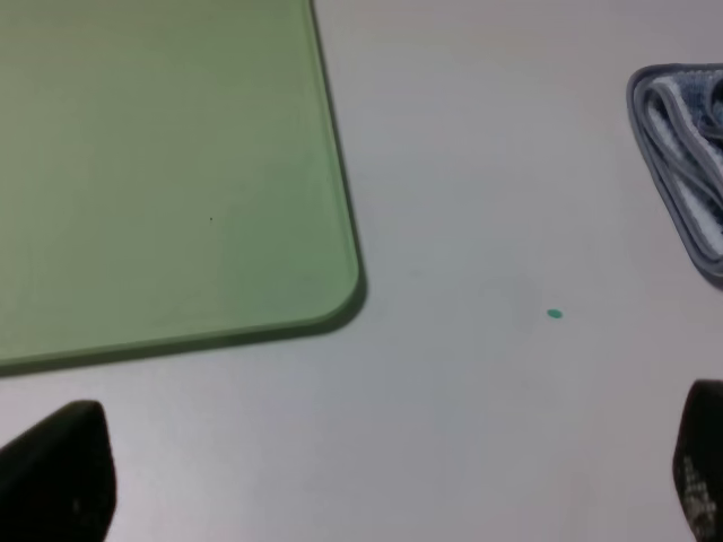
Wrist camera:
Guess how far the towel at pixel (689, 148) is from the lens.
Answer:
Looks like 0.421 m.
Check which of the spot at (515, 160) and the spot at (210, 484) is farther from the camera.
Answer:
the spot at (515, 160)
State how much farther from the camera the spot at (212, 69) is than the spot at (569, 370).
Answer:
Estimated 0.111 m.
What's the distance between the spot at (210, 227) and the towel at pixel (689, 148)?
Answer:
roughly 0.296 m
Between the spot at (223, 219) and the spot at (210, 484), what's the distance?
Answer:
Around 0.162 m.
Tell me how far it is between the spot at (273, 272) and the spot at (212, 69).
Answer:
I get 0.179 m.
